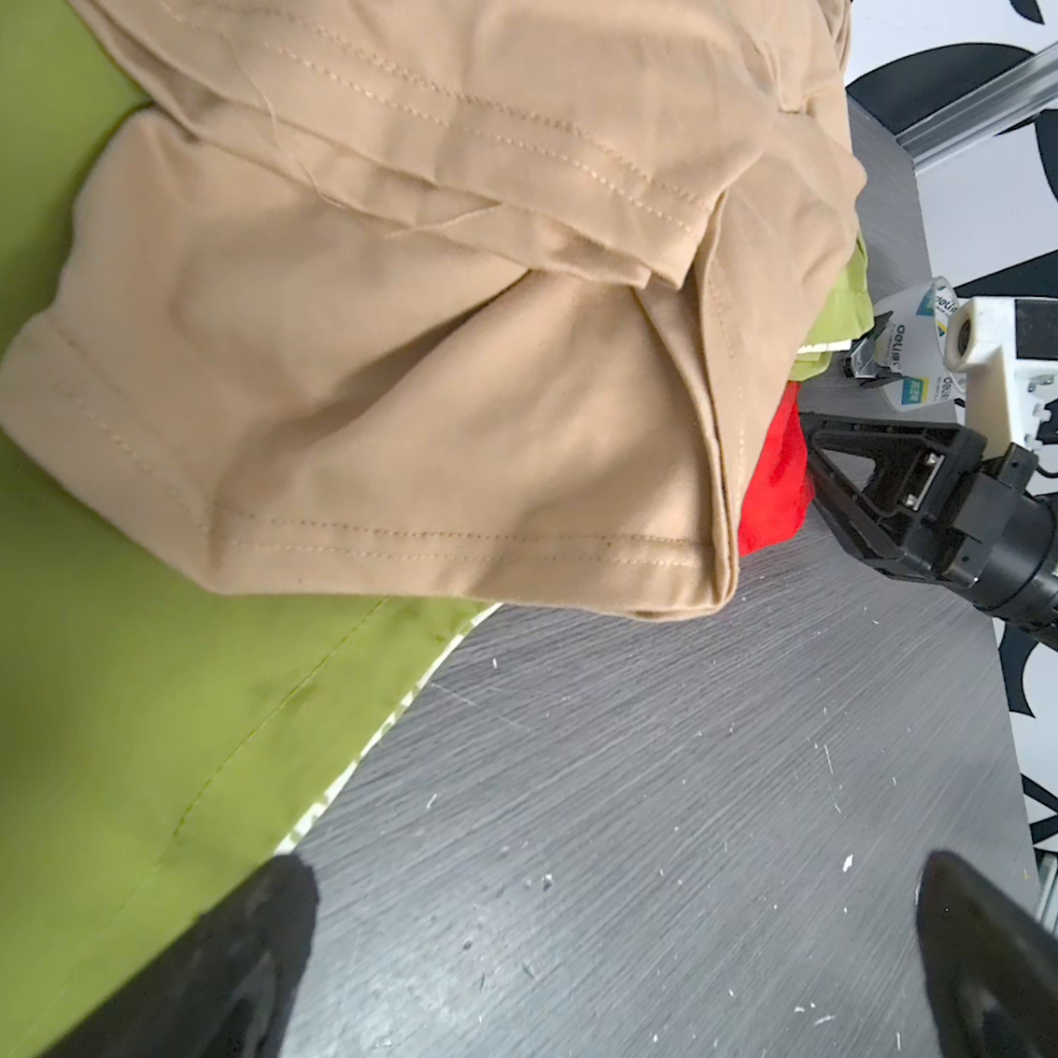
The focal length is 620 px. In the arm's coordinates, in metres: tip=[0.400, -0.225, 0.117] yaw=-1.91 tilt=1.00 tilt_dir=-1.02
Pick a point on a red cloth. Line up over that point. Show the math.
Red cloth: pixel (780, 492)
Spot straight below the gripper: (325, 818)
Gap right in the picture ≈ 0.188 m
Gap up in the picture ≈ 0.118 m
Picture right, in the arm's axes = (cos(yaw), sin(yaw)) = (cos(-1.91), sin(-1.91)) = (-0.333, -0.943)
Picture up, in the arm's axes = (-sin(yaw), cos(yaw)) = (0.943, -0.333)
Move = gap right × picture right + gap up × picture up = 0.188 × (-0.333, -0.943) + 0.118 × (0.943, -0.333) = (0.049, -0.217) m
New position = tip + move = (0.400, -0.225) + (0.049, -0.217) = (0.449, -0.442) m
Distance to move = √(0.049² + (-0.217)²) = 0.222 m
Lined up before the move (within 0.02 m)? 0.222 ≥ 0.02, so no
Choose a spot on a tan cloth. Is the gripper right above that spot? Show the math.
Tan cloth: pixel (462, 243)
Spot straight below the gripper: (325, 818)
Gap right in the picture ≈ -0.005 m (measured parallel to the ground, though from here the point appears right of the landing spot)
Gap up in the picture ≈ 0.128 m
Picture right, in the arm's axes = (cos(yaw), sin(yaw)) = (cos(-1.91), sin(-1.91)) = (-0.333, -0.943)
Picture up, in the arm's axes = (-sin(yaw), cos(yaw)) = (0.943, -0.333)
Move = gap right × picture right + gap up × picture up = -0.005 × (-0.333, -0.943) + 0.128 × (0.943, -0.333) = (0.122, -0.038) m
New position = tip + move = (0.400, -0.225) + (0.122, -0.038) = (0.522, -0.263) m
Distance to move = √(0.122² + (-0.038)²) = 0.128 m
Lined up (within 0.02 m)? 0.128 ≥ 0.02, so no
